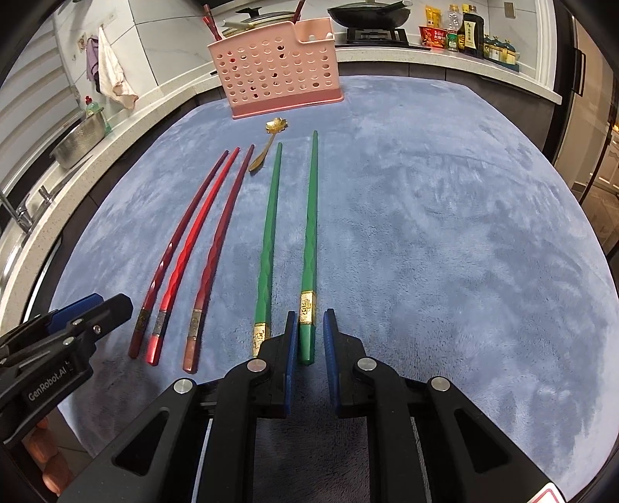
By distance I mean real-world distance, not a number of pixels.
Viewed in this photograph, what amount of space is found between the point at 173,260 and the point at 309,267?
4.60 inches

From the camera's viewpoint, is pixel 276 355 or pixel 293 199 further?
pixel 293 199

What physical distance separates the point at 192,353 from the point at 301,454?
0.083m

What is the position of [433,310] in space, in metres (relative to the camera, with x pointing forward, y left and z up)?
(0.117, -0.066, -0.027)

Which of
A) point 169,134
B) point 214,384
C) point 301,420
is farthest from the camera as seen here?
point 169,134

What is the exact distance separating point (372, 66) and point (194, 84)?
564 mm

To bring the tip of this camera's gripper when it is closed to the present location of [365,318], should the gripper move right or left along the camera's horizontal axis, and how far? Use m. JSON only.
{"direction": "right", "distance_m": 0.028}

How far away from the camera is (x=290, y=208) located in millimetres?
181

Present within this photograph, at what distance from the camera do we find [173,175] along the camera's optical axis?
0.862ft

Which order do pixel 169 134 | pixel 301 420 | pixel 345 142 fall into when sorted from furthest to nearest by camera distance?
pixel 169 134 > pixel 345 142 > pixel 301 420

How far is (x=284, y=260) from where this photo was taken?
154 millimetres

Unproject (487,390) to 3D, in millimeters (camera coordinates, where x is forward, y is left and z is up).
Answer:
(84, -90, -66)

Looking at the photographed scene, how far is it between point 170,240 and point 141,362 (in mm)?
110

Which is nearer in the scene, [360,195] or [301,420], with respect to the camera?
[301,420]

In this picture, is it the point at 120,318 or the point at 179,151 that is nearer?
the point at 120,318

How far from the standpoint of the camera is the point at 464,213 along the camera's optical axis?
0.491 feet

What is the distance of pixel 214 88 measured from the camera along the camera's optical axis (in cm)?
58.5

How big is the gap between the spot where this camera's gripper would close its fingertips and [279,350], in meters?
0.042

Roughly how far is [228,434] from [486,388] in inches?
4.69

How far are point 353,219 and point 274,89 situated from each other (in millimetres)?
277

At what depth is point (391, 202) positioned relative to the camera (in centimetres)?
16.7

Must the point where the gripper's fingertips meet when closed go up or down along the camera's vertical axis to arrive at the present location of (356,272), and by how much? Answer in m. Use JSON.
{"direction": "up", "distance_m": 0.029}

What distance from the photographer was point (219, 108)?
41.9cm

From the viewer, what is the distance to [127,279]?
0.570 ft

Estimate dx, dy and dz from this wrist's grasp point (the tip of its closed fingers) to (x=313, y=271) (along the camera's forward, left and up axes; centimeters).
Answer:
(1.4, 0.0, 3.0)

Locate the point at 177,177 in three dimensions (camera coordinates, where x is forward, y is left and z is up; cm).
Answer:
(25.6, 16.9, 10.5)

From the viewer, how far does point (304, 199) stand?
18.5cm
